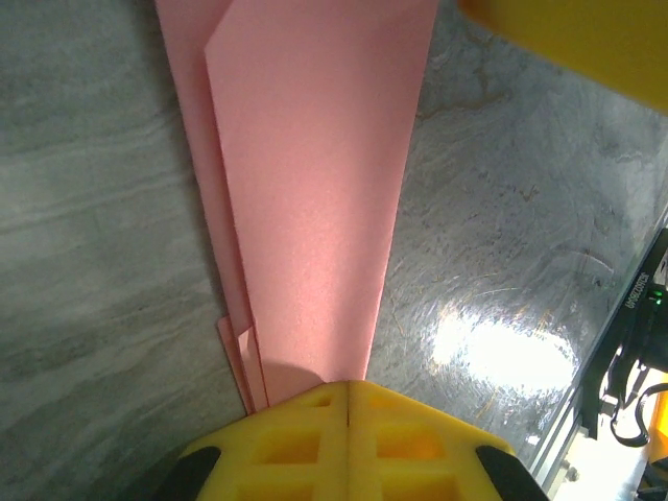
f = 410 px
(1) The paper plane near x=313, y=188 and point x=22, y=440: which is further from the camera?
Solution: paper plane near x=313, y=188
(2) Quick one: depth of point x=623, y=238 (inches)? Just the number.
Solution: 10.4
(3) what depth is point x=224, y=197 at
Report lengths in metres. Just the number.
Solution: 0.065
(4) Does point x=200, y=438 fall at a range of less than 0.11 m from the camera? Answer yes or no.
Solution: Yes
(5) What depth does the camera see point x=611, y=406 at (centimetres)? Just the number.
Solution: 28.3
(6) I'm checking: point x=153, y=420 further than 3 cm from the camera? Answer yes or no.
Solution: Yes
